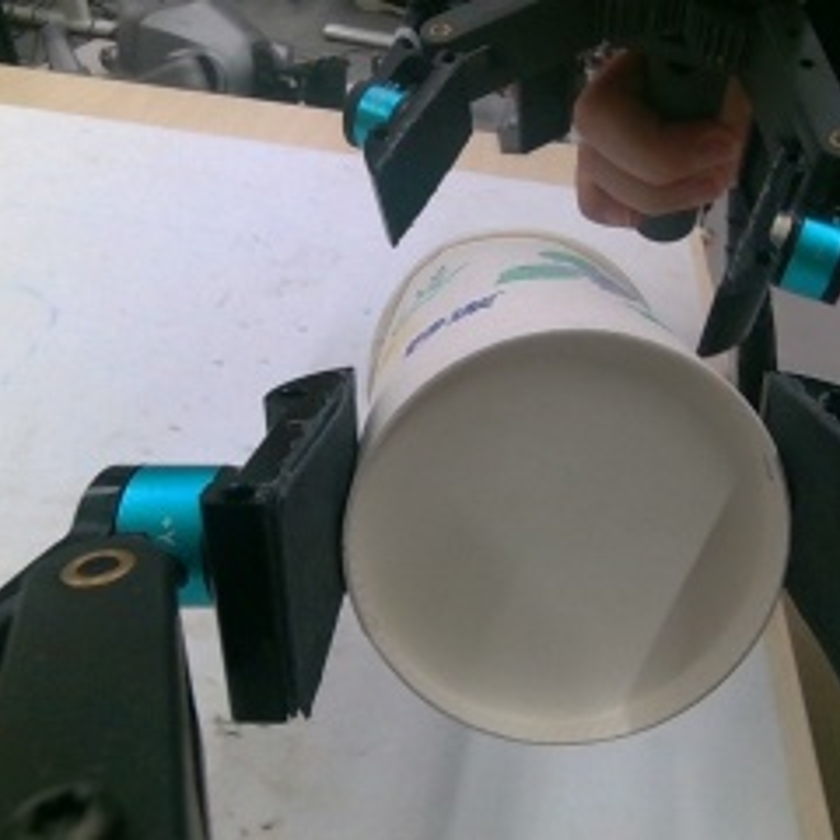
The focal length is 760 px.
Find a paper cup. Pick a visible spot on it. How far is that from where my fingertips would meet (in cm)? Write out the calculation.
Where the fingertips would meet: pixel (554, 469), depth ≈ 11.4 cm
Paper cup: pixel (568, 509), depth ≈ 9.0 cm
Forward = object depth − fingertip depth = 9.0 − 11.4 = -2.4 cm
Right of the fingertips ≈ 0.0 cm
Down from the fingertips ≈ 0.3 cm
Distance = √(forward² + right² + down²) = √((-2.4)² + 0.0² + 0.3²) = 2.4 cm
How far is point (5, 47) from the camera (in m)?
1.18
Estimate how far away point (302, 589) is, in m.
0.08
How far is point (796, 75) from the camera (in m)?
0.16
